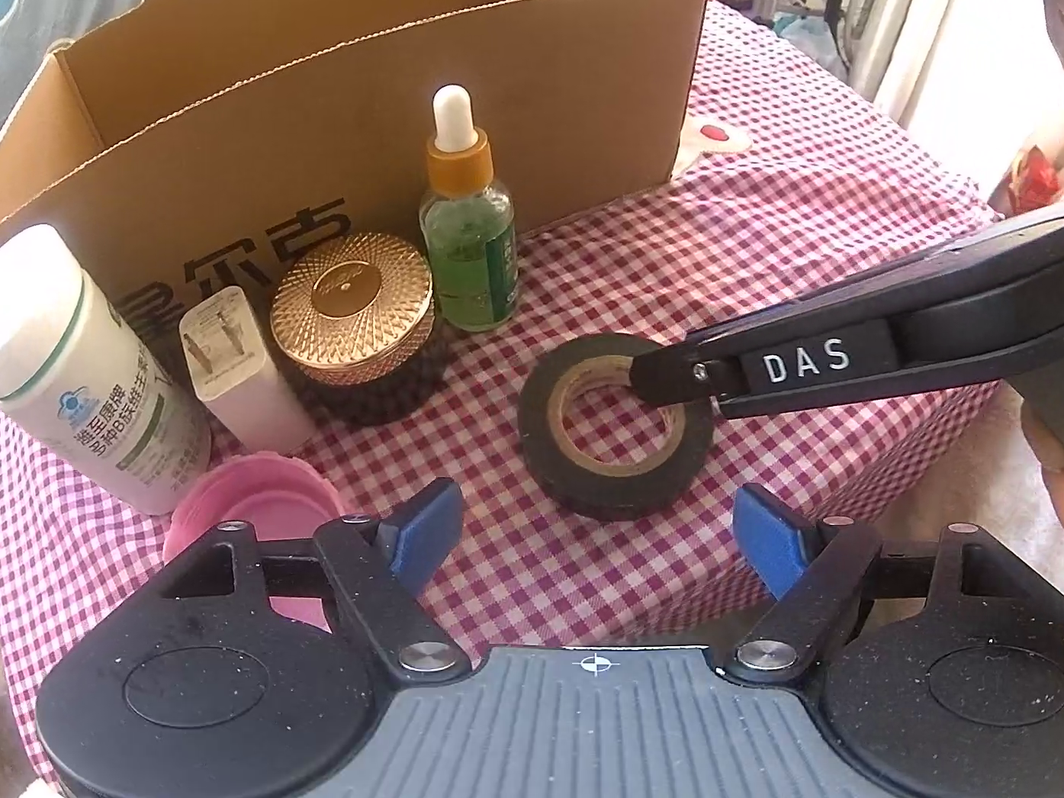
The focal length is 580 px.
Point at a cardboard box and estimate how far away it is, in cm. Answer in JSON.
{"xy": [251, 117], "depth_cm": 13.2}
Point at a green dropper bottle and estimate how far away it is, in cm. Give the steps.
Pixel: (467, 217)
Edges: (419, 211), (512, 205)
Size in the image = √((512 − 419)² + (211 − 205)²) = 93 px
Real size ≈ 2.9 cm
Distance = focal length × real size / size in the image = 580 × 2.9 / 93 = 18.1 cm
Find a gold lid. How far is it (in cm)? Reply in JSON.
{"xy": [352, 313], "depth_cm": 16.0}
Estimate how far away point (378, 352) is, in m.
0.156
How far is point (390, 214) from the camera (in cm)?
19.1
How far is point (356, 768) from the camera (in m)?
0.038
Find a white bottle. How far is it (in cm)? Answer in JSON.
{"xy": [136, 419], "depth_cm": 13.1}
